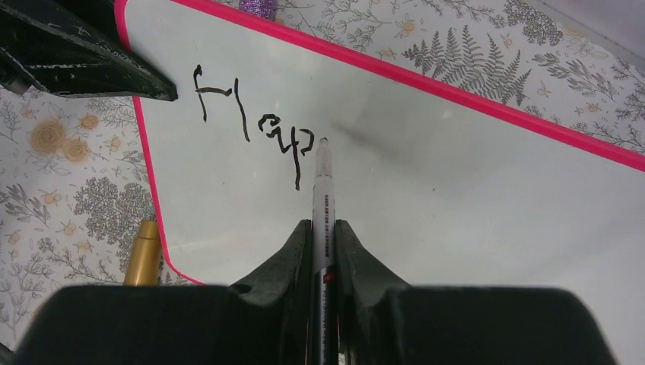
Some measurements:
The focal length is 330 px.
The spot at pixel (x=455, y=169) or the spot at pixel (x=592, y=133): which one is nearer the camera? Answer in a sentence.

For the spot at pixel (x=455, y=169) versus the spot at pixel (x=592, y=133), closer to the camera is the spot at pixel (x=455, y=169).

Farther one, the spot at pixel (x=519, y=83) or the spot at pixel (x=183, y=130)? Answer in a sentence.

In terms of distance to the camera, between the spot at pixel (x=519, y=83) and the spot at pixel (x=183, y=130) the larger belongs to the spot at pixel (x=519, y=83).

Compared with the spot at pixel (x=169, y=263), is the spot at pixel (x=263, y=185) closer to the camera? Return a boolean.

true

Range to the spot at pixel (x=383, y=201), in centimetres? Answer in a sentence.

The photo places the spot at pixel (x=383, y=201) at a depth of 21.1cm.

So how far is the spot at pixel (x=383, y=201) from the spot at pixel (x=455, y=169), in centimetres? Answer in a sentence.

Taking depth into account, the spot at pixel (x=383, y=201) and the spot at pixel (x=455, y=169) are 5.0cm apart.

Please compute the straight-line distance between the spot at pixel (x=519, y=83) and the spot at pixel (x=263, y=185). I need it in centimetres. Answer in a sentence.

A string stretched from the spot at pixel (x=519, y=83) to the spot at pixel (x=263, y=185) would measure 35.1cm.

